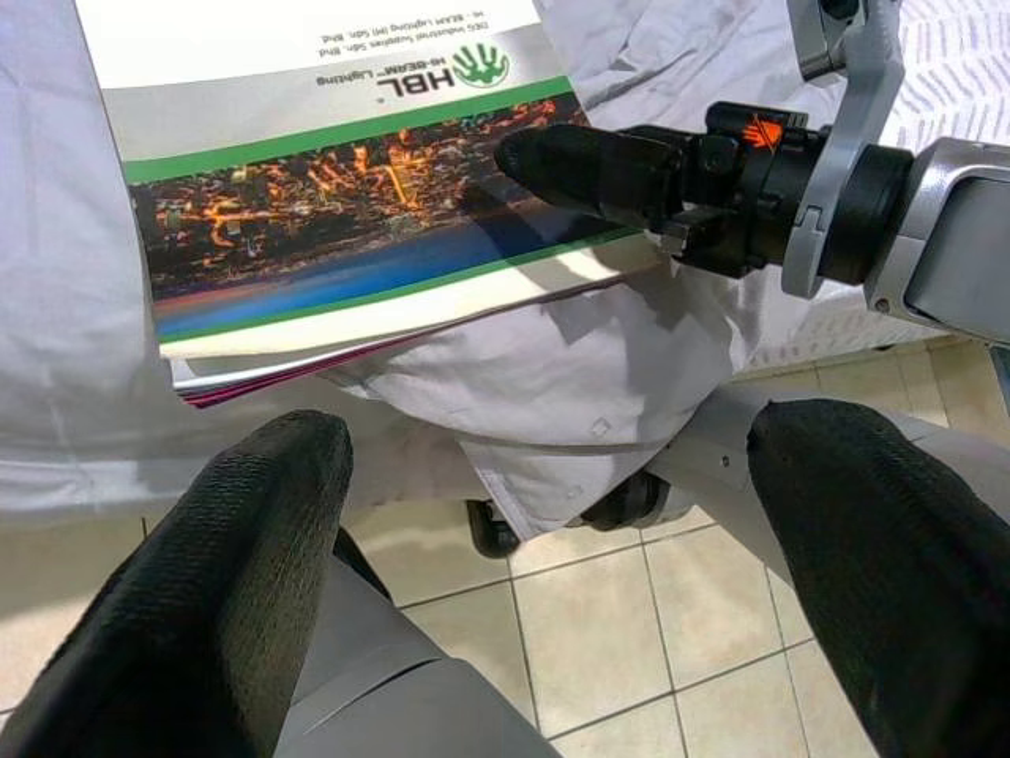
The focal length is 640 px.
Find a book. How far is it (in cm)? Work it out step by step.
Location: (327, 212)
Edges: (133, 204), (575, 96)
Apparent size = sqrt((575 - 133)^2 + (204 - 96)^2) = 455 px
Real size: about 20.1 cm
Depth = focal length * real size / apparent size = 640 * 20.1 / 455 = 28.3 cm
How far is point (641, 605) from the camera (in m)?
0.843
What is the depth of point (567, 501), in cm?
34.8
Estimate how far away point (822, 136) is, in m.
0.209
